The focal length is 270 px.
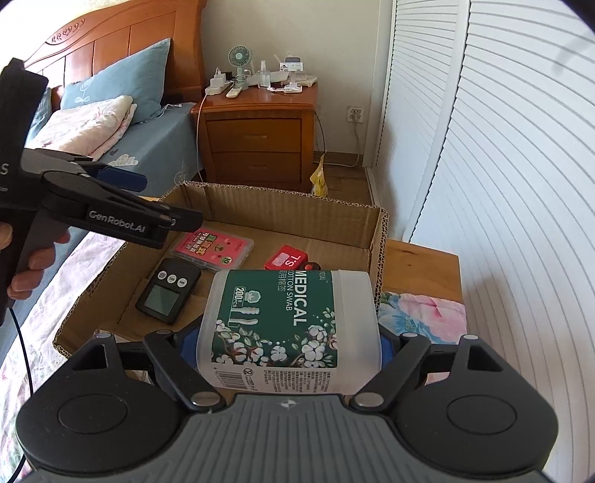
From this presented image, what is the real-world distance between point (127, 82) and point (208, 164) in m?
0.537

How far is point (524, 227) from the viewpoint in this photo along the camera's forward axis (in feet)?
0.878

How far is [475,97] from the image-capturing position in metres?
0.353

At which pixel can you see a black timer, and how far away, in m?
[167,290], 0.269 m

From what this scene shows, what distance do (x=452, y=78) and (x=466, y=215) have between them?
0.979ft

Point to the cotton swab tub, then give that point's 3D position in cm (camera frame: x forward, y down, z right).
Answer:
(292, 331), at (10.8, 3.1, 0.2)

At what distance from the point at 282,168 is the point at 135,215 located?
3.431ft

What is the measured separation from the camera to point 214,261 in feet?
0.983

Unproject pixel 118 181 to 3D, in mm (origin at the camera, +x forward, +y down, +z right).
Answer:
(222, -70, -163)

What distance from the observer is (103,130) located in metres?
0.748

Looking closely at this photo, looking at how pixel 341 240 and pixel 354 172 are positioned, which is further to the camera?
pixel 354 172

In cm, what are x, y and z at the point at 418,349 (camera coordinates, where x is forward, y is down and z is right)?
(7.8, 3.0, 4.2)

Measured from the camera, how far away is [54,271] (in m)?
0.446

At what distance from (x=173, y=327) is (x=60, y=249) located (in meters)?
0.486

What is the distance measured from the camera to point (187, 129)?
95.9 centimetres

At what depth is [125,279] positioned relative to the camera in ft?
0.859

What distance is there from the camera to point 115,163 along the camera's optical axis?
0.724m

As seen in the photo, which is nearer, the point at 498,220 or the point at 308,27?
the point at 498,220

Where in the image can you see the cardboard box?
(376,238)

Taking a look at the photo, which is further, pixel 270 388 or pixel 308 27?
pixel 308 27
